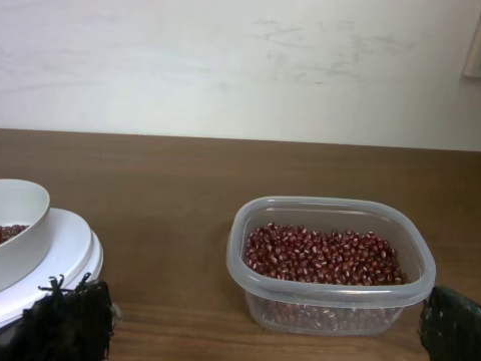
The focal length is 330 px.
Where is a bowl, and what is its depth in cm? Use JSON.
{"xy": [313, 309], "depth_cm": 23.8}
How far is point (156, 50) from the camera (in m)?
0.55
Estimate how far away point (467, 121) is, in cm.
59.7
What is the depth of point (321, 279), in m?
0.27
